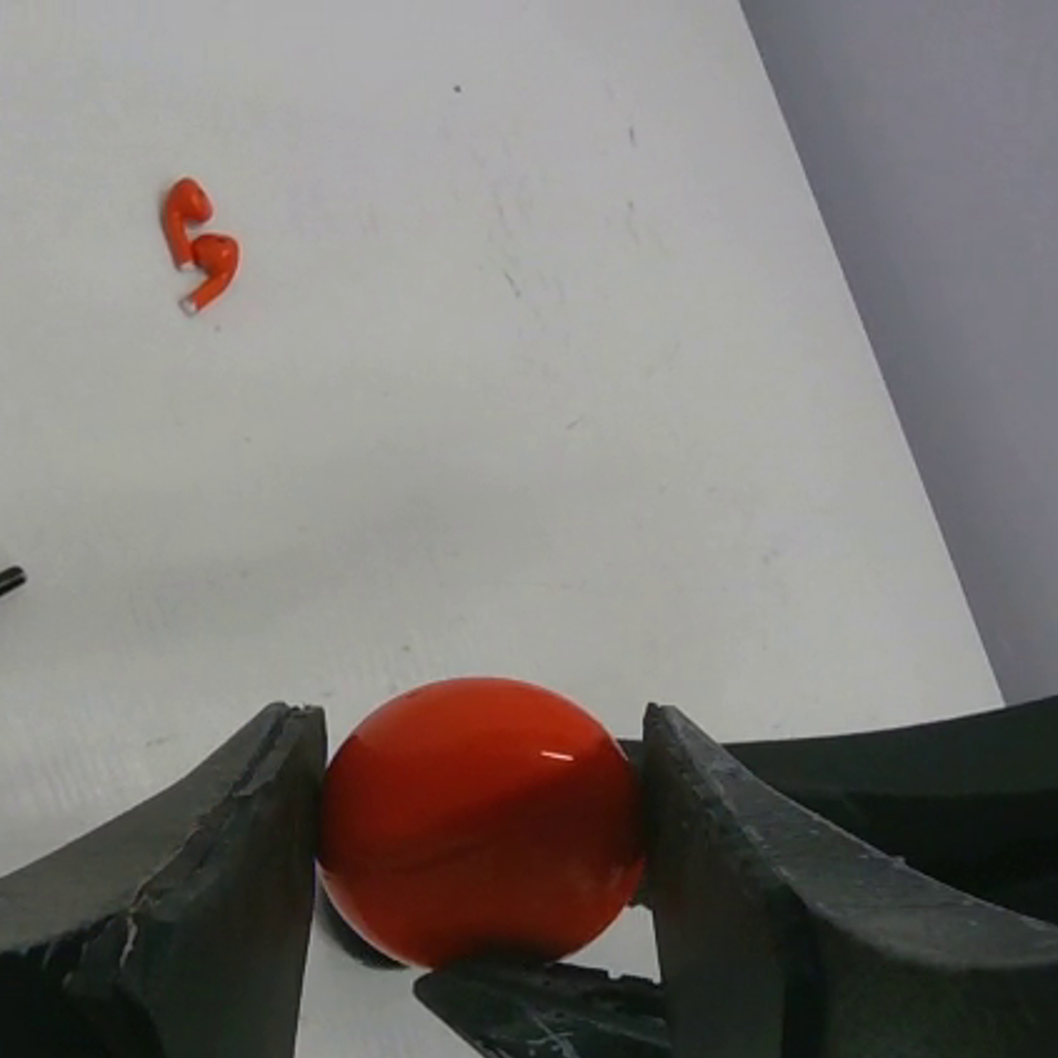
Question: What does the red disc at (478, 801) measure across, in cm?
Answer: Approximately 4.5cm

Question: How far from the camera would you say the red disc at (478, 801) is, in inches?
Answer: Approximately 5.4in

